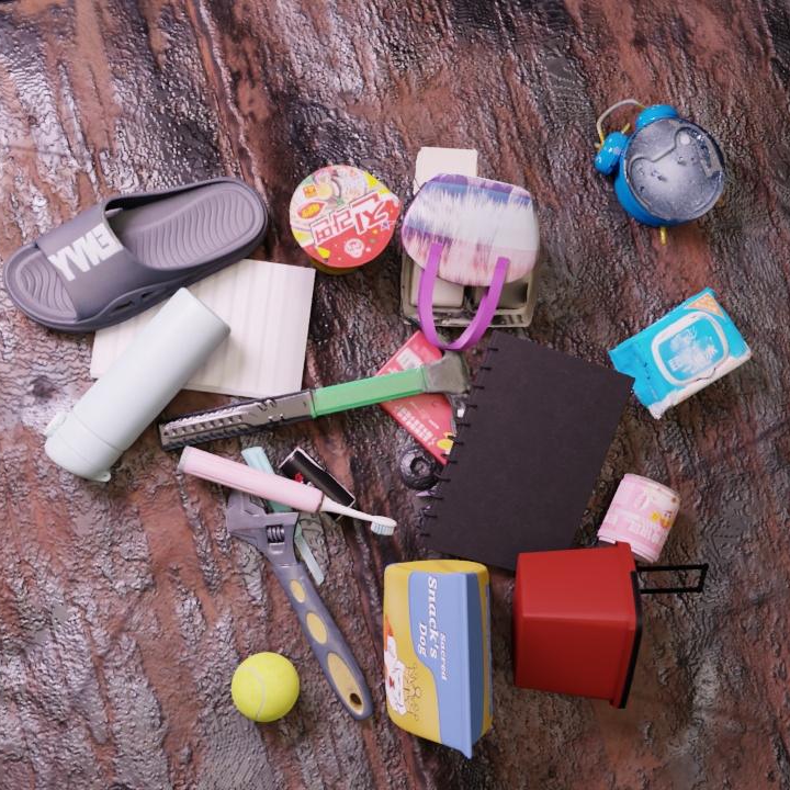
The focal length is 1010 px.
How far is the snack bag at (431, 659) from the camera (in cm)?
94.7
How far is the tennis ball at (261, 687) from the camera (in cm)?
98.4
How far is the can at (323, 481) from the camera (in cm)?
102.8
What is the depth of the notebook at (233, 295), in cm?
103.7
